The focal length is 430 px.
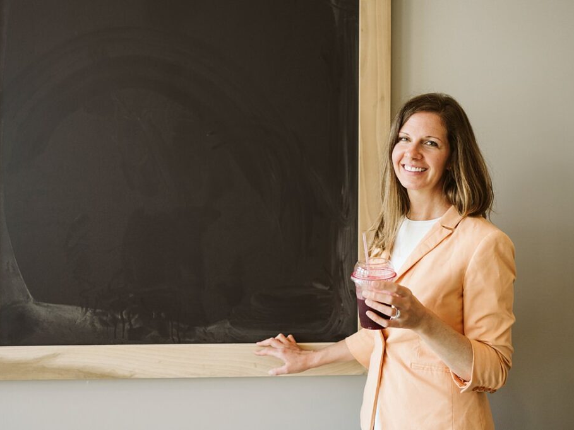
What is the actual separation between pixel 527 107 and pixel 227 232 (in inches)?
46.5

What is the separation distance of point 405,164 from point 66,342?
4.13 feet

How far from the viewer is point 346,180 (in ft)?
5.04

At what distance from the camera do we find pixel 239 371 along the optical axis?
1.51m

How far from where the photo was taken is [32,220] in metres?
1.46

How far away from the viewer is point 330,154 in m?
1.53

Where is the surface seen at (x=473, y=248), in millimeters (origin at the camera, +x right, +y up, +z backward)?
(481, -85, -1125)

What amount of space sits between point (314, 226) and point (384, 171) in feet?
1.03

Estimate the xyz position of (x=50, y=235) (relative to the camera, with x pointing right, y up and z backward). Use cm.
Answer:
(-80, -7, -146)

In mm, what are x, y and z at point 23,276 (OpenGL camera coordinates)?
(-892, -208, -1454)

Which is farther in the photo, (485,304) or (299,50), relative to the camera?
(299,50)

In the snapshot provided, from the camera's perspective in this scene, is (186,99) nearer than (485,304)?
No

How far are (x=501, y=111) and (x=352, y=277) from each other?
0.96m

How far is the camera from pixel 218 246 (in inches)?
59.3

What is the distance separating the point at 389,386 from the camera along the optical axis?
1227mm

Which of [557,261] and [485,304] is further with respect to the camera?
[557,261]

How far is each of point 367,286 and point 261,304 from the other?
0.60m

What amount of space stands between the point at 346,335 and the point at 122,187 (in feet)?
3.08

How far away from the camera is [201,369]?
149cm

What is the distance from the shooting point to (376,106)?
152 centimetres

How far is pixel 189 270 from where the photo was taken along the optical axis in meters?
1.50
